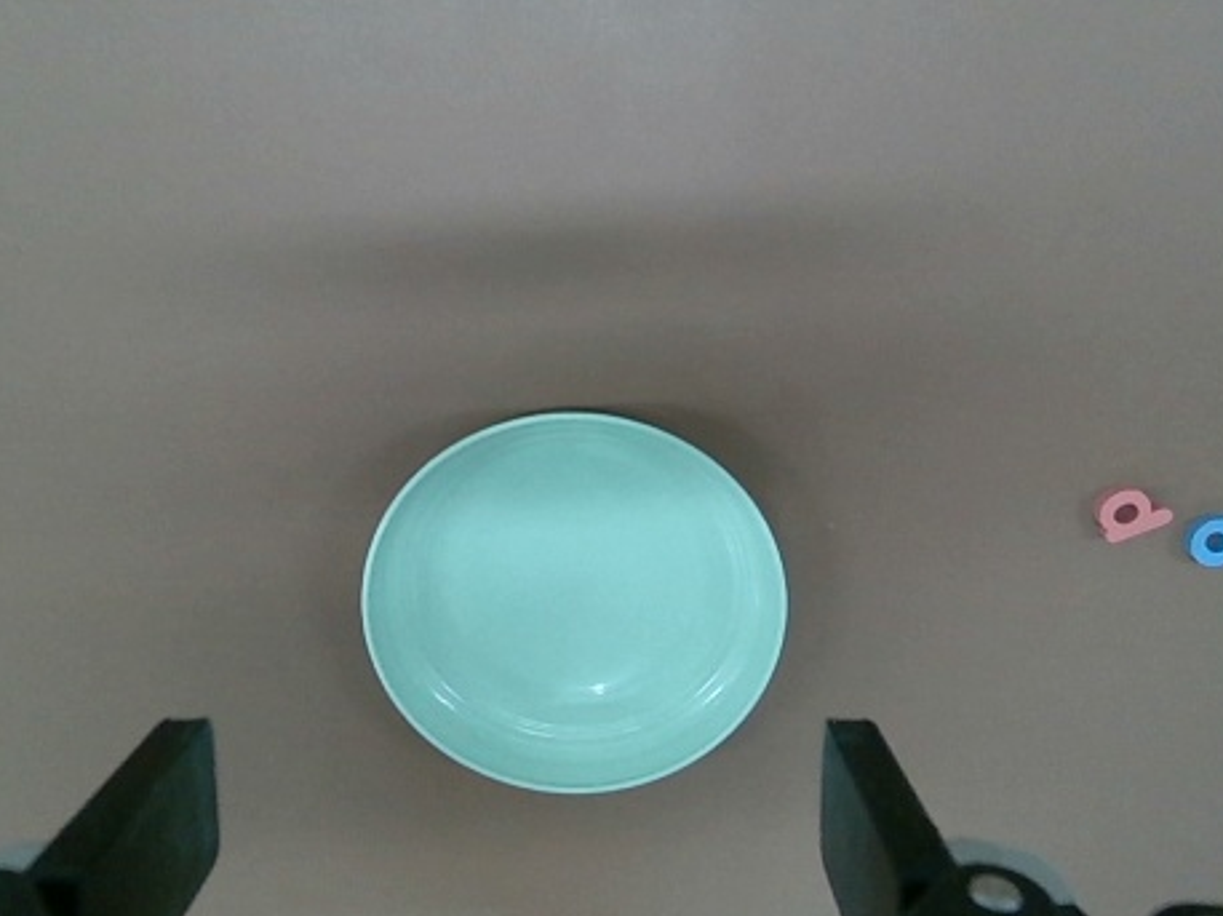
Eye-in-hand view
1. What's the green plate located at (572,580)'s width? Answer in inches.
7.8
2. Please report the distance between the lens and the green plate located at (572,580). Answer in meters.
0.503
